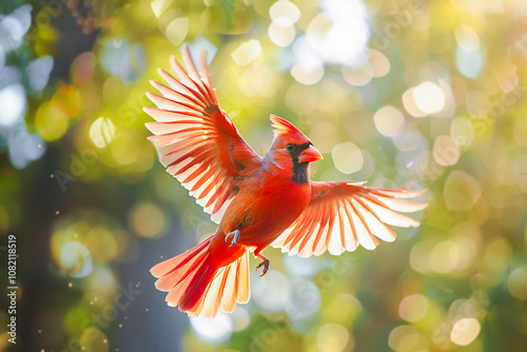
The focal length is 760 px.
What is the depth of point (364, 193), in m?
0.615
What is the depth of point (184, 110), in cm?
54.6
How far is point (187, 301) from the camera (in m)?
0.564
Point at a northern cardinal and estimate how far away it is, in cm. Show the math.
Pixel: (252, 196)
Edges: (147, 126), (372, 249)
Apparent size = √((372 − 147)² + (249 − 126)²) = 256 px
True size ≈ 19.0 cm
Distance from the camera = focal length × true size ÷ apparent size = 760 × 19.0 ÷ 256 = 56.4 cm
